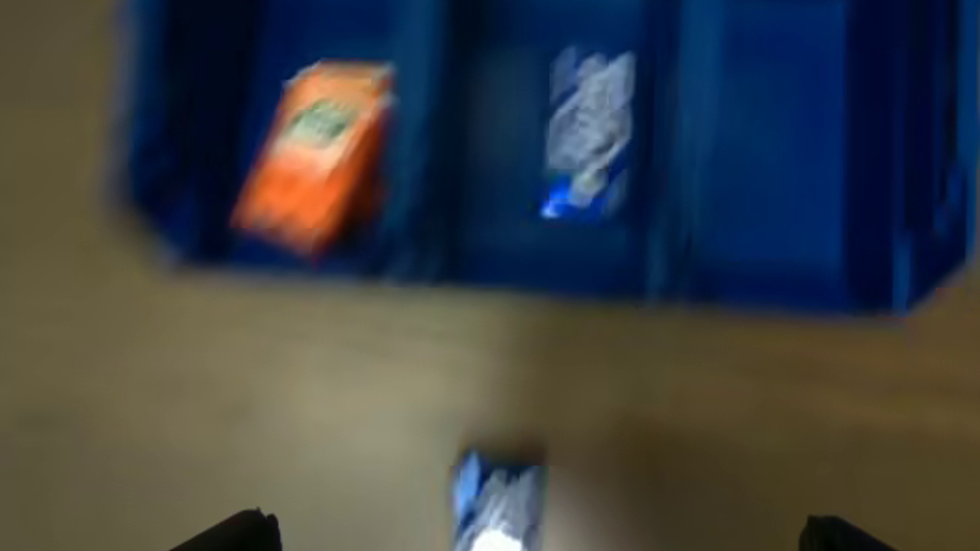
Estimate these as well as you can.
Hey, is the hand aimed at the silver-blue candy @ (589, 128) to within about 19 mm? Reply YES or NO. NO
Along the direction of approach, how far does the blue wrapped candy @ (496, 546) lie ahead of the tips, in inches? Looks like 4.3 in.
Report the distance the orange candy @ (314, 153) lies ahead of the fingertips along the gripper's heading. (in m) Around 0.173 m forward.
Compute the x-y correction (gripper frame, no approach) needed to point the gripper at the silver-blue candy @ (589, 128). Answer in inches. The in-plane displacement from the gripper axis to the silver-blue candy @ (589, 128) amounts to 0.6 in right and 1.0 in up.
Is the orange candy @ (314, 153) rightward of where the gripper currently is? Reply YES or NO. NO
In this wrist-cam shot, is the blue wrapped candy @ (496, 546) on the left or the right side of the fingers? Pretty sure it's left.
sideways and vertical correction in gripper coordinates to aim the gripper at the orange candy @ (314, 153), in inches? To center the orange candy @ (314, 153) on the tool axis, the gripper moves 3.8 in left and 0.8 in up.
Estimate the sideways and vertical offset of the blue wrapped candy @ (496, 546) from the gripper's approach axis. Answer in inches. Move the gripper 0.9 in left and 5.1 in down.
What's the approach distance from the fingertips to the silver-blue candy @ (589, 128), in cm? 20.3 cm forward.
